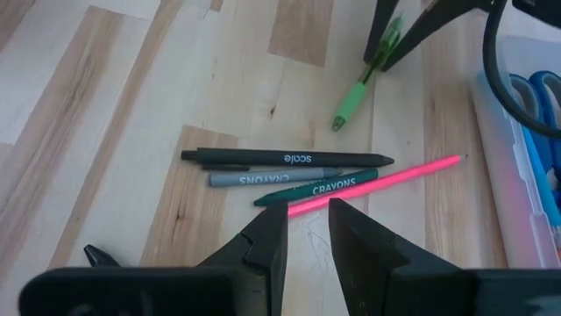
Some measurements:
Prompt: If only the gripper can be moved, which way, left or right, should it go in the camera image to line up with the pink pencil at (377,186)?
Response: Right

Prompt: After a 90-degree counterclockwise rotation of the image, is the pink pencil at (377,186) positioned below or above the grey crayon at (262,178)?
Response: Above

